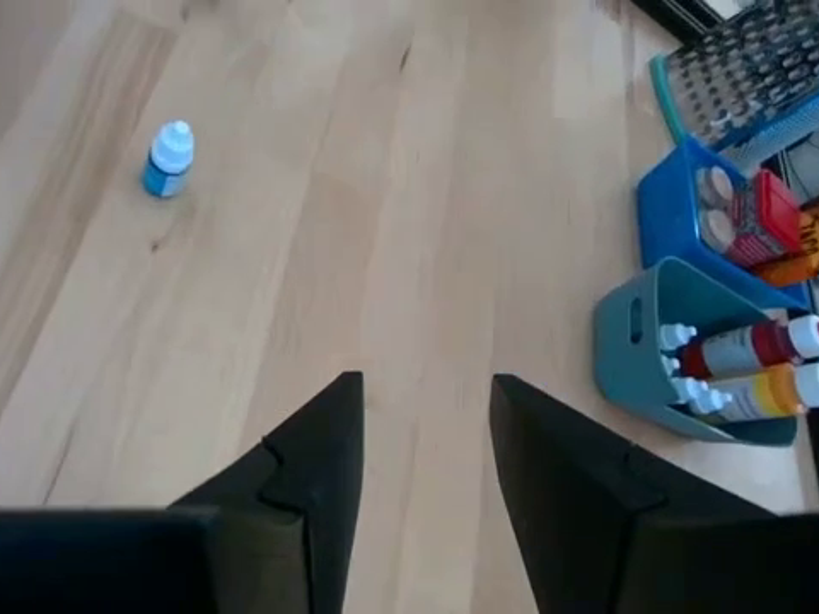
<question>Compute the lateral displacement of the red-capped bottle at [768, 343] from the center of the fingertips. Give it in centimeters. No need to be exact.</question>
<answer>Right: 26 centimeters</answer>
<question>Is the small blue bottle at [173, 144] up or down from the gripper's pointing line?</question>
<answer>Up</answer>
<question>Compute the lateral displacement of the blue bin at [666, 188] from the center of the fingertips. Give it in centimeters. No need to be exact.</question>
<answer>Right: 23 centimeters</answer>
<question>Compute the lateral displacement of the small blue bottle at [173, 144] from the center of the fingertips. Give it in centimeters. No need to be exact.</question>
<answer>Left: 10 centimeters</answer>
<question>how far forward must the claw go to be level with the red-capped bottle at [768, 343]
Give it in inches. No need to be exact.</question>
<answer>Roughly 10 inches</answer>
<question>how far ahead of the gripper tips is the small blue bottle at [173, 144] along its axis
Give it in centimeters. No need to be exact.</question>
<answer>Roughly 16 centimeters</answer>
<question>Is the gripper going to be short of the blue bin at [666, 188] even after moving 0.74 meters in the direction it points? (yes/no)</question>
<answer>No</answer>
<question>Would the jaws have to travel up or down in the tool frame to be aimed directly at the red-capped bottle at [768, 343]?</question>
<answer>Down</answer>
